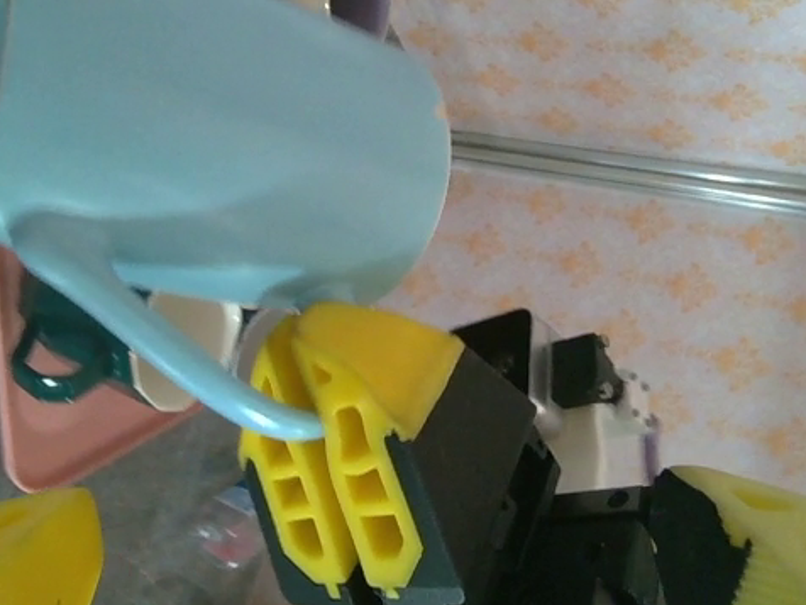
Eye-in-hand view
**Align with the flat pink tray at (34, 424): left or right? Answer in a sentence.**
The lateral correction needed for the flat pink tray at (34, 424) is to the left.

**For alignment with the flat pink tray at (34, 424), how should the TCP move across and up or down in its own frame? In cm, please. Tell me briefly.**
Move 21.4 cm left and 20.7 cm down.

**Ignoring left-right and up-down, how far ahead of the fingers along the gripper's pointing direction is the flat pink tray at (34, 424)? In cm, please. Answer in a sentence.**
Ignoring sideways offset, the flat pink tray at (34, 424) is ahead of the fingertips along the approach axis by 25.9 cm.

